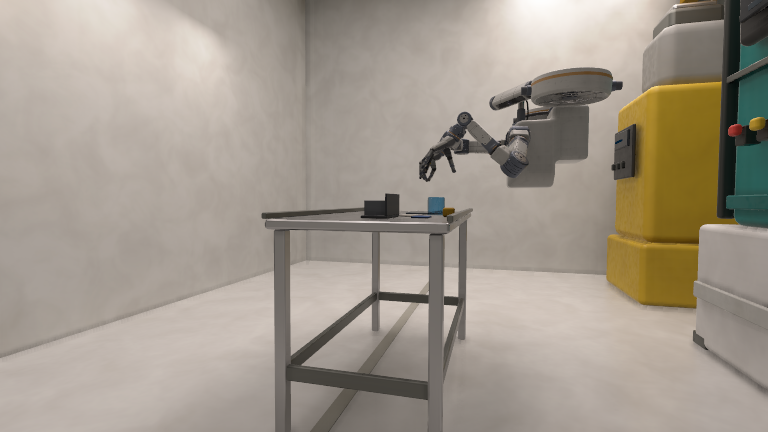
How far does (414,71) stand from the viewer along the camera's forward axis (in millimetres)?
5456

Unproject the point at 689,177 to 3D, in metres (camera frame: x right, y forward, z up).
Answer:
(2.632, 3.377, 0.332)

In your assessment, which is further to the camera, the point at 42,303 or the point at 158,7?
the point at 158,7

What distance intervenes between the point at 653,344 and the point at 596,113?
3.276 metres

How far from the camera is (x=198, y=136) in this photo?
3.771 meters

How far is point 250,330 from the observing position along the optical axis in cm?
276.9

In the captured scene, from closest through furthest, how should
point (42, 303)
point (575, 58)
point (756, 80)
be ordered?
point (756, 80) → point (42, 303) → point (575, 58)

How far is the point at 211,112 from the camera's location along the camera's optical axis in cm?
394.1

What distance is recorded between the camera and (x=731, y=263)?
2177 mm

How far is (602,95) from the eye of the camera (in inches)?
60.25

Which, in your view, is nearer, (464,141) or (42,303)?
(464,141)

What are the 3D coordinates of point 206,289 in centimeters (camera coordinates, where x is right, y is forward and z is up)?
(-177.0, 390.8, -73.3)

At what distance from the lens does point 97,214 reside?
2.817 m

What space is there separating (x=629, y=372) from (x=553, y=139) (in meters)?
1.373

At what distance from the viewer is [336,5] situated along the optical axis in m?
5.723

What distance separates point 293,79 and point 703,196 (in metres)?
4.902

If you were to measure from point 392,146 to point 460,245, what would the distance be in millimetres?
3250

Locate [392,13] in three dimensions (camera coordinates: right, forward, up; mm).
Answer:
(119, 5508, 2846)

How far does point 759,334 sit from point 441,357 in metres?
1.770

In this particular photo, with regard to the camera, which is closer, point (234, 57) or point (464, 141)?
point (464, 141)

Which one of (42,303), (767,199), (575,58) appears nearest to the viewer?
(767,199)

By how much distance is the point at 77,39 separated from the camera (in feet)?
8.739

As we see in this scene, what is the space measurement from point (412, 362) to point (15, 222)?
2488 mm
